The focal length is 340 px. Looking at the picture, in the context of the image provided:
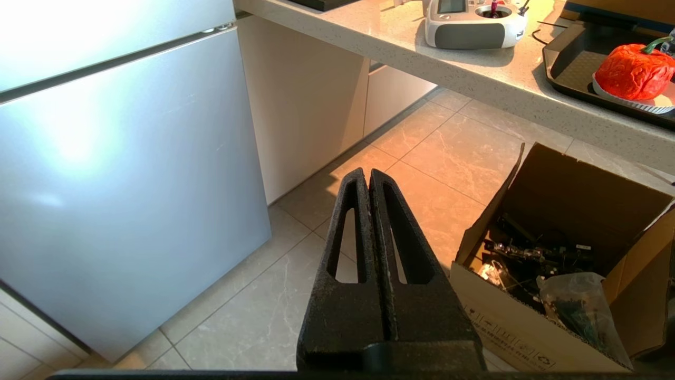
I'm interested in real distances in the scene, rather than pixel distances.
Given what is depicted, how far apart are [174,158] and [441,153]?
1156 millimetres

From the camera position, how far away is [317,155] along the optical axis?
1.292 metres

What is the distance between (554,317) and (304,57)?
3.178ft

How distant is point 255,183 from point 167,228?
26.9 cm

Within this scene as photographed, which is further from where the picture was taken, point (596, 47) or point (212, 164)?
point (212, 164)

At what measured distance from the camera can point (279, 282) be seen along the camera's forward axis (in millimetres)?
1119

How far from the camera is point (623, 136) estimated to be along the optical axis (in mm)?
415

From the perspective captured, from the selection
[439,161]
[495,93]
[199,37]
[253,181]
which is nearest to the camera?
[495,93]

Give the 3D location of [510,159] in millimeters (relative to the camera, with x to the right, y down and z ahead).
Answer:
(772, -141, 1514)

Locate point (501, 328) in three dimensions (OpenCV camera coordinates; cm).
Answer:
(42.0, 35.3, 86.8)

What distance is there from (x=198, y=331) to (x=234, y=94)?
0.698 m

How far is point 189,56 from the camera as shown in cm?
68.2

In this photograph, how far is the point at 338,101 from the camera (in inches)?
48.35

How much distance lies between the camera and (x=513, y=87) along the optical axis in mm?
464

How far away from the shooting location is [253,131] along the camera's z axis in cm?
90.5

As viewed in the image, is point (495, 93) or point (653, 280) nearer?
point (495, 93)

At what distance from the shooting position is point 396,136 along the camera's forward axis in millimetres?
1634

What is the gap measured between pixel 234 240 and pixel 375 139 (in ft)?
2.799

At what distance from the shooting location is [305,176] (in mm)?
1298

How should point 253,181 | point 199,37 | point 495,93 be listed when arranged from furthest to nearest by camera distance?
point 253,181, point 199,37, point 495,93

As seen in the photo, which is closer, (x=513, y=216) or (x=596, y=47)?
(x=596, y=47)

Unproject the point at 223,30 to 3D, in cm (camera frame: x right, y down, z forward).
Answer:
(-24.2, -33.8, 71.5)

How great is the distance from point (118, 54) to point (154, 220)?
377mm
